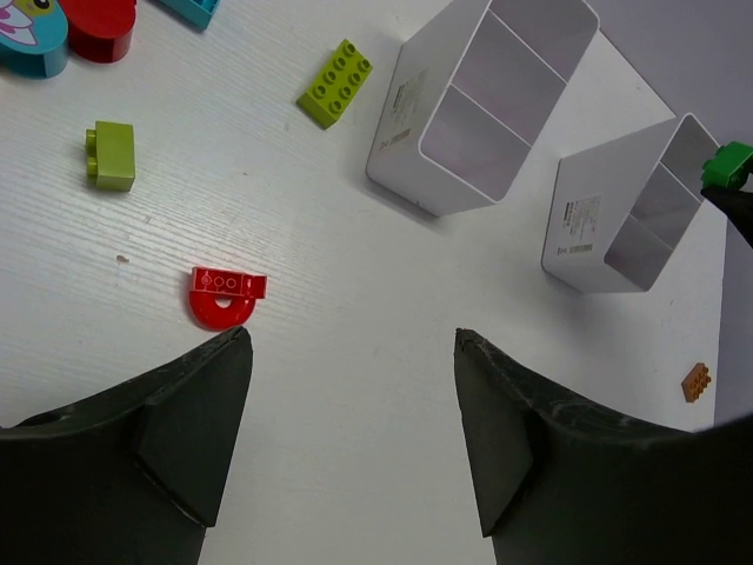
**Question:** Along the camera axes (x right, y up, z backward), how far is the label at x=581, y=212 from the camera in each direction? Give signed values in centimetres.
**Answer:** [22.6, 7.9, -48.5]

